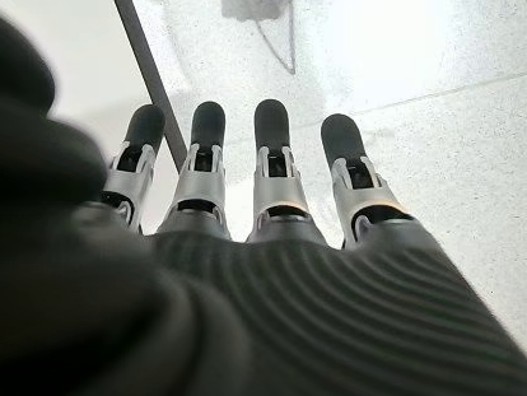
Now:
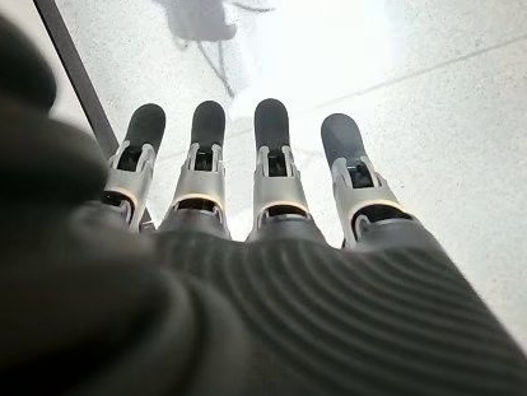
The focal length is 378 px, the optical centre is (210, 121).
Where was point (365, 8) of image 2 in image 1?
[455, 2]
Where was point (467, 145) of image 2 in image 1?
out of view
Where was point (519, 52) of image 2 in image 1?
out of view
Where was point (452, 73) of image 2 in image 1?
out of view
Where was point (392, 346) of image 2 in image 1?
on the gripper
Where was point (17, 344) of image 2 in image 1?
on the gripper
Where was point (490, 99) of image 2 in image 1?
out of view
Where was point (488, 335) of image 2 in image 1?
on the gripper
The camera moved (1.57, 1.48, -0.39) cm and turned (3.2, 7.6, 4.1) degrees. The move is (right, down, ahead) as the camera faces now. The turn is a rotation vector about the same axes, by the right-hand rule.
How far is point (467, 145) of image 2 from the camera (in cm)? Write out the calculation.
In image 1: out of view, so can't triangulate
Estimated depth: about 53.1 cm
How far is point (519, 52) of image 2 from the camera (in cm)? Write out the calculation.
In image 1: out of view, so can't triangulate
Estimated depth: about 49.6 cm
